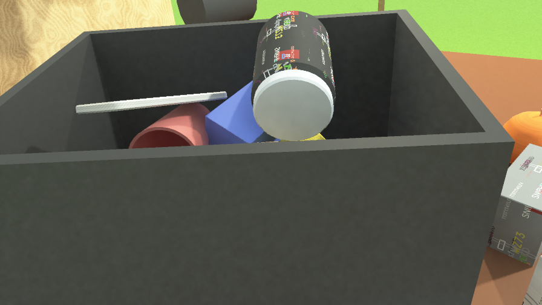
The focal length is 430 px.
What's farther from the viewpoint: the phone at pixel column 148, row 102 or pixel column 473, row 218? Answer: phone at pixel column 148, row 102
When you look at this photo, can you tell me which of the two, pixel column 202, row 31 or pixel column 146, row 104, is positioned farther away from the camera that took it? Answer: pixel column 202, row 31
Can you tell if pixel column 125, row 146 is closer to the camera than the jar at pixel column 293, row 77? Answer: No.
What's the distance from my viewpoint to pixel column 205, row 217 in inches? Roughly is fine. Digits only. Answer: 12
Which is closer to where the photo was taken from, pixel column 504, row 207 or pixel column 9, row 216? Answer: pixel column 9, row 216
